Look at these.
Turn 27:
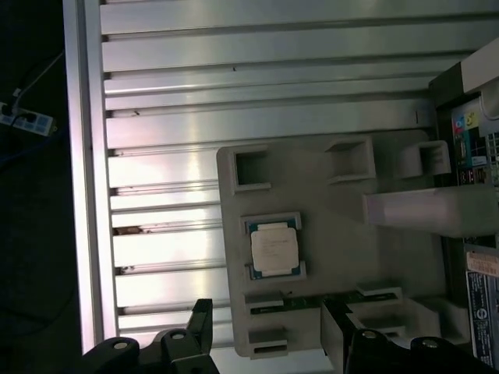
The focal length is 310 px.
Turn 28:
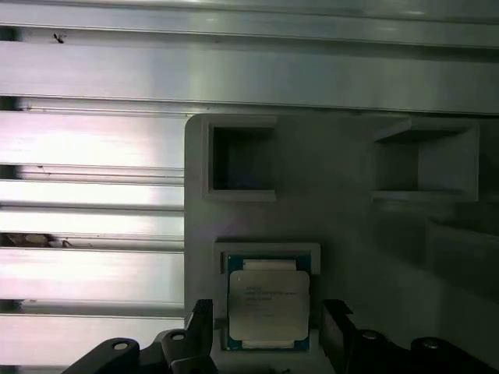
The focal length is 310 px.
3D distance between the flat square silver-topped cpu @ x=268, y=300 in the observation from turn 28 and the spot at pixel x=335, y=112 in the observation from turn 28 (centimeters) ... 11
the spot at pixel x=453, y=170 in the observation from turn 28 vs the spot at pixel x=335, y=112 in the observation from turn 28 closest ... spot at pixel x=453, y=170 in the observation from turn 28
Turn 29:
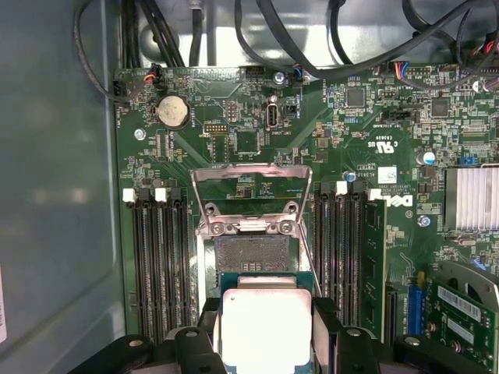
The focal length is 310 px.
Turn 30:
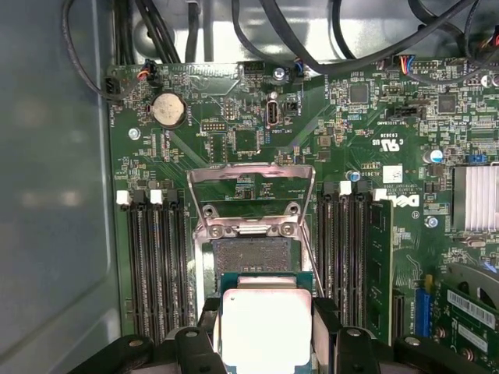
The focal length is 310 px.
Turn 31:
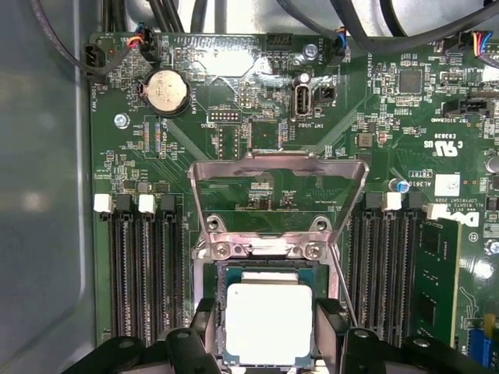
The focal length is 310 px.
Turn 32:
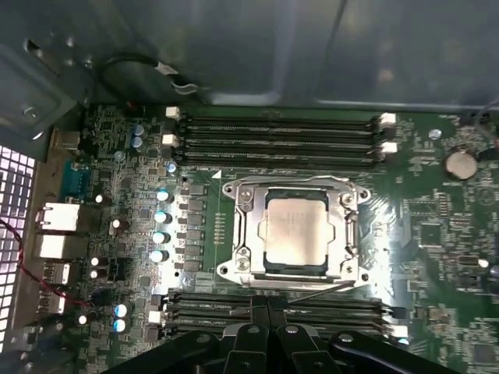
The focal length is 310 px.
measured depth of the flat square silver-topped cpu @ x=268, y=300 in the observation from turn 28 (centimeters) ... 16
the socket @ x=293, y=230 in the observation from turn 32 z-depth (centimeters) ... 21
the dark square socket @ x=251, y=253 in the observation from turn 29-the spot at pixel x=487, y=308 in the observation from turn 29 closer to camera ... spot at pixel x=487, y=308 in the observation from turn 29
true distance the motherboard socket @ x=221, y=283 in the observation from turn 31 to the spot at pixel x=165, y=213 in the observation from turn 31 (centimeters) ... 5
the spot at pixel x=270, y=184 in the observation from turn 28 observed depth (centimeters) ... 18
